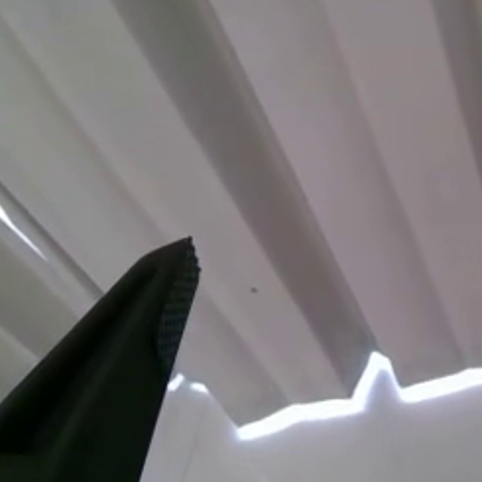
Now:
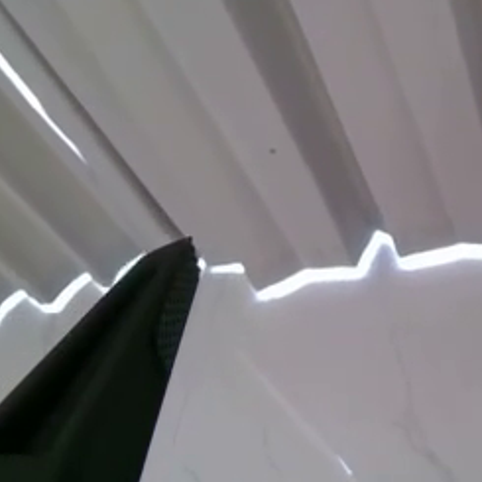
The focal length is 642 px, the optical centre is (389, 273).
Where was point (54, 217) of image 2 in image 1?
[20, 327]
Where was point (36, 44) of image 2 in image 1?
out of view
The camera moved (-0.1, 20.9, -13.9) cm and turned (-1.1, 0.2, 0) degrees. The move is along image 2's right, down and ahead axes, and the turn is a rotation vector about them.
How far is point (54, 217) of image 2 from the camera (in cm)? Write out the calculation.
In image 1: (20, 327)
Lens distortion: too large to triangulate
Depth by eye ≈ 142.2 cm
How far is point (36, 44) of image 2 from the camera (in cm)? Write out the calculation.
In image 1: out of view, so can't triangulate
Depth by eye ≈ 107.3 cm
